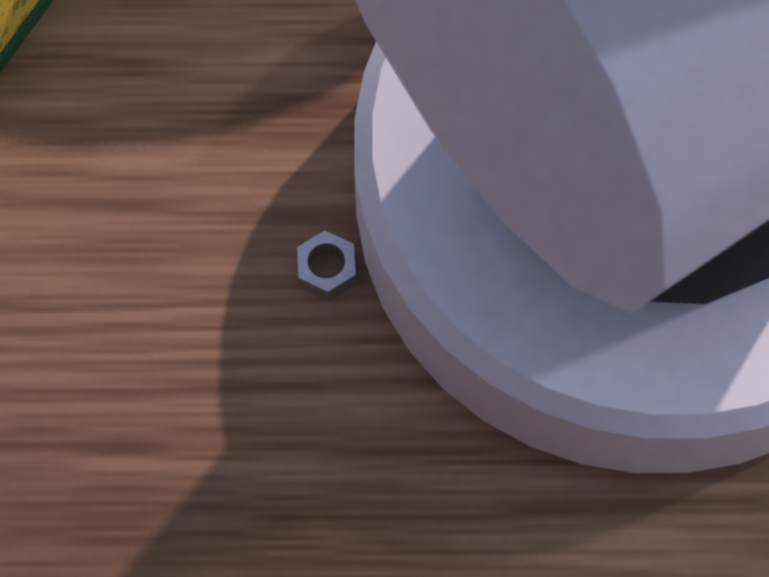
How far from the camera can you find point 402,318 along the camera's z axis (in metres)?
0.45

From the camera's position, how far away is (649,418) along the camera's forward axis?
0.42 metres

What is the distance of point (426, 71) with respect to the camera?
36.9 centimetres

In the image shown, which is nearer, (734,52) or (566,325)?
(734,52)

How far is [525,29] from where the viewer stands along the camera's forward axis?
311mm

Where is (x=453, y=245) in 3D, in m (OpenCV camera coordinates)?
(0.015, -0.009, 0.438)

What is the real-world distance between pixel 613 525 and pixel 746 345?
5.2cm

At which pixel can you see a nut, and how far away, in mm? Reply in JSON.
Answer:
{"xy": [319, 249], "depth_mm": 471}

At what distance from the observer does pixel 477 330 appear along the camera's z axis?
0.43 metres

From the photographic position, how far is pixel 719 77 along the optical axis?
0.30 metres

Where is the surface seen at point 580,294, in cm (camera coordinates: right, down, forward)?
(4.1, 0.1, 43.4)

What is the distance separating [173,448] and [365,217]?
0.07 meters

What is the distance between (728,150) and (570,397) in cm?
12.8

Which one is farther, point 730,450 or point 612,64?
point 730,450

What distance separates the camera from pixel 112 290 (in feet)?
1.55

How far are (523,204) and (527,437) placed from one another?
9.8 cm

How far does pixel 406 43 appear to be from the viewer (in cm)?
37.0
